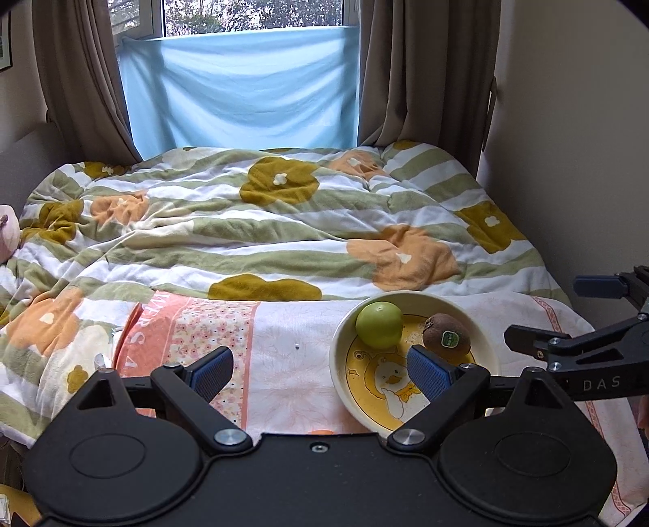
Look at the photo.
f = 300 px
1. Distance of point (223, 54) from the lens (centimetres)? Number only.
104.8
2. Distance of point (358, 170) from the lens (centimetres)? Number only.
104.5
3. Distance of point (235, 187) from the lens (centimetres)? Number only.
93.7
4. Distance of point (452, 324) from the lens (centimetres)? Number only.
32.1
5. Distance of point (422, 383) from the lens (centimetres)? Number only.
12.2
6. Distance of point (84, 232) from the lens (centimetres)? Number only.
76.8
